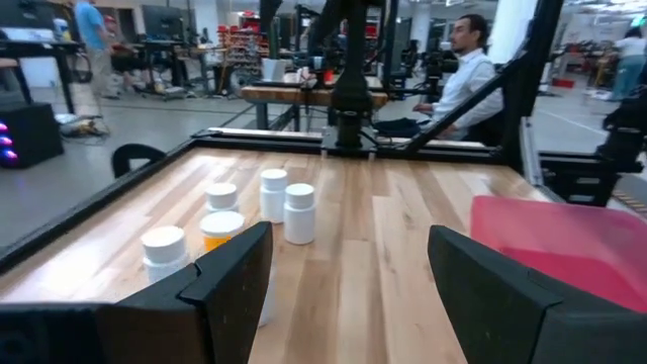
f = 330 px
### Any idea how wide the bottle near (299, 192) is?
1.5 inches.

### From end to end, how long is the bottle near (299, 192)?
3.1 inches.

### How far is the bottle near (299, 192) located from the wide white cap near (273, 176)?
2.5 inches.

